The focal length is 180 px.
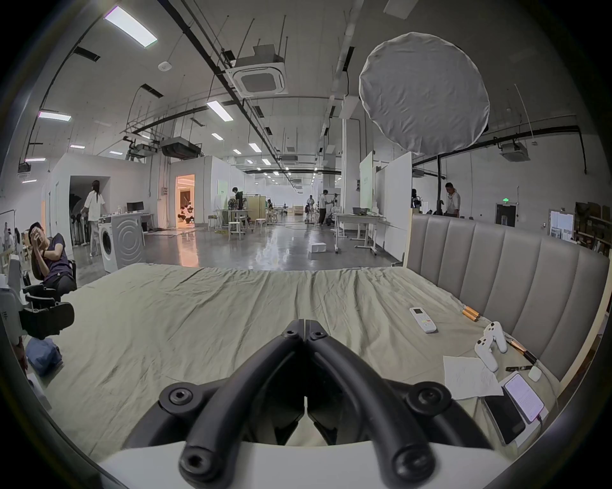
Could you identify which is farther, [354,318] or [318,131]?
[318,131]

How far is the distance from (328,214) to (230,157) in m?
5.143

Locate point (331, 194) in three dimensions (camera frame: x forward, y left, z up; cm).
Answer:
(709.3, -104.1, 205.3)

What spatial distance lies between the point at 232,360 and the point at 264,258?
2725 mm

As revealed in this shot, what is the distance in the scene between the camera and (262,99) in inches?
200.43

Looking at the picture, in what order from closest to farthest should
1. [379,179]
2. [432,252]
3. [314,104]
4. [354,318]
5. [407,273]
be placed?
[354,318]
[432,252]
[407,273]
[379,179]
[314,104]

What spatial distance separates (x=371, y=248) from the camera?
11.866ft

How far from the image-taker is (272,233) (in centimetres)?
539.7

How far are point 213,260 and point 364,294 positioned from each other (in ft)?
9.197

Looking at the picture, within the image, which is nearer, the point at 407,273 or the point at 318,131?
the point at 407,273

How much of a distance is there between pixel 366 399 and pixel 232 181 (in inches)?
327.95

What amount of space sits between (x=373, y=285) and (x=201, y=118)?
26.277 feet

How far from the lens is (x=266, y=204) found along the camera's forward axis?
23.111 ft

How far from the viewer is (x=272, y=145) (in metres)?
7.356

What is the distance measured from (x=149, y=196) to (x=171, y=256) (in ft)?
15.974

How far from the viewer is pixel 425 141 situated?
89.1cm

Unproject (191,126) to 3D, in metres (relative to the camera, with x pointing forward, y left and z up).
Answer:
(5.117, 4.470, 4.593)

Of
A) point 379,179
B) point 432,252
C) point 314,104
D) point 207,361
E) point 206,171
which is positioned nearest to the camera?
point 207,361

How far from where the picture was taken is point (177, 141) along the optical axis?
4.679m

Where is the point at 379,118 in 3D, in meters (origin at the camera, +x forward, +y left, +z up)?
(0.964, -0.492, 0.852)

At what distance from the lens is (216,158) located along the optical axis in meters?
6.355

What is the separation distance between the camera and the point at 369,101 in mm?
895

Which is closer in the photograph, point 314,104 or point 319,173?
point 314,104
